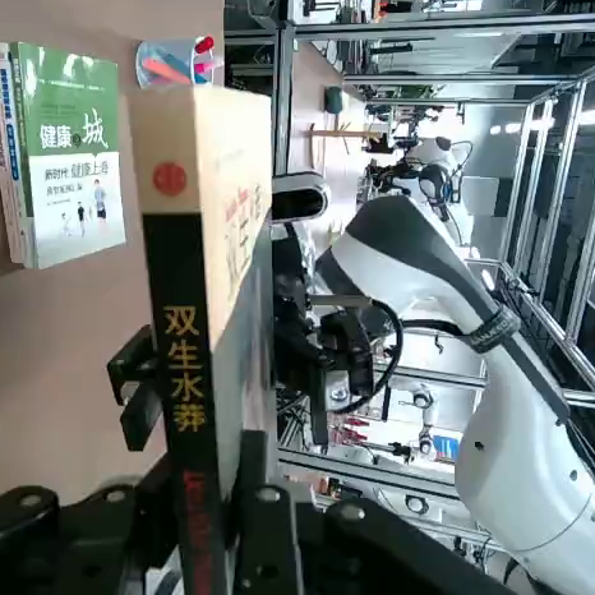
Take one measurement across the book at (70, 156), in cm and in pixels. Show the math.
Real size ≈ 23.7 cm
Edges: (62, 51), (78, 255)
Apparent size = √((78 - 62)² + (255 - 51)²) = 205 px
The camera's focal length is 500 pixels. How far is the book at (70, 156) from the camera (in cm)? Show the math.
Distance = focal length · real size / apparent size = 500 · 23.7 / 205 = 57.8 cm
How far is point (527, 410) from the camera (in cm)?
45.4
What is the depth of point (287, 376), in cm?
33.7
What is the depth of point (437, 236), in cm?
43.7
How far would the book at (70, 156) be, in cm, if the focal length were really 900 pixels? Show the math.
Distance = focal length · real size / apparent size = 900 · 23.7 / 205 = 104.0 cm
